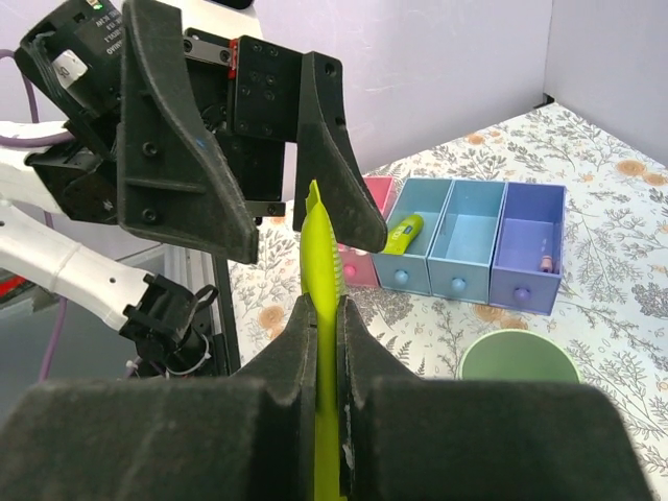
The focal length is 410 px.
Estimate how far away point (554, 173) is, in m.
0.672
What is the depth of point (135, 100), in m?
0.170
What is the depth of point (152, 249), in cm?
79.3
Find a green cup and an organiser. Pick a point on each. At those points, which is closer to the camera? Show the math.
Green cup: pixel (511, 354), depth ≈ 35.2 cm
Organiser: pixel (481, 213), depth ≈ 63.0 cm
Depths: 35.2 < 63.0
Closer to the camera: green cup
